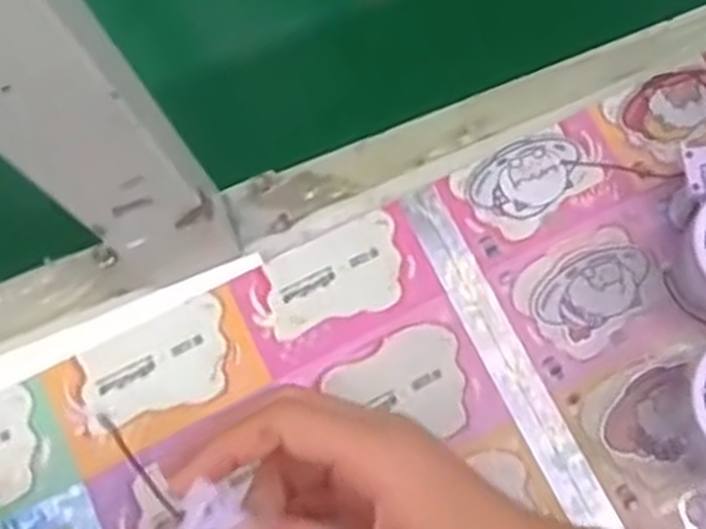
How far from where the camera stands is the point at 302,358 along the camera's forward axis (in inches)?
16.86

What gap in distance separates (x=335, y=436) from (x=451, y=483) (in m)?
0.044

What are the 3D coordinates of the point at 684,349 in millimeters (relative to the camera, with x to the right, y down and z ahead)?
(161, 42, 417)

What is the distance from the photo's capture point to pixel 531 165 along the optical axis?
1.455 ft

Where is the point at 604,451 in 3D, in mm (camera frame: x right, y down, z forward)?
(118, 86, 408)

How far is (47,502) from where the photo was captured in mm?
424

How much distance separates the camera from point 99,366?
43.2 centimetres

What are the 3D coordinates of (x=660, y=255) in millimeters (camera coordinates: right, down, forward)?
(154, -4, 426)

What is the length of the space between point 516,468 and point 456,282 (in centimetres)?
9.1

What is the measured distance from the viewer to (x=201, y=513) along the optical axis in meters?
0.311

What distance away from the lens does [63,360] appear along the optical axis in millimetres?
433

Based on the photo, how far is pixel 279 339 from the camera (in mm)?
431

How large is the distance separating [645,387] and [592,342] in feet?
0.106

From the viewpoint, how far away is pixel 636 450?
40.7 cm

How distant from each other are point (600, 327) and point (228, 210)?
195mm

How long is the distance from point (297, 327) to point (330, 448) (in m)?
0.124

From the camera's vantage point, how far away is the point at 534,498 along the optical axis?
406 millimetres
